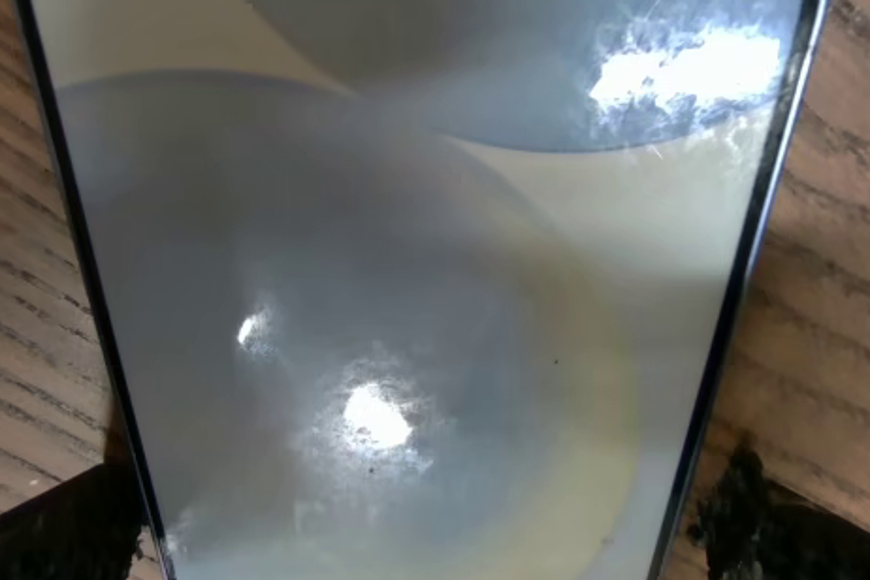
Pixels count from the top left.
end effector centering move for the phone @ 418,153 - Left 0.1 cm, then up 5.4 cm
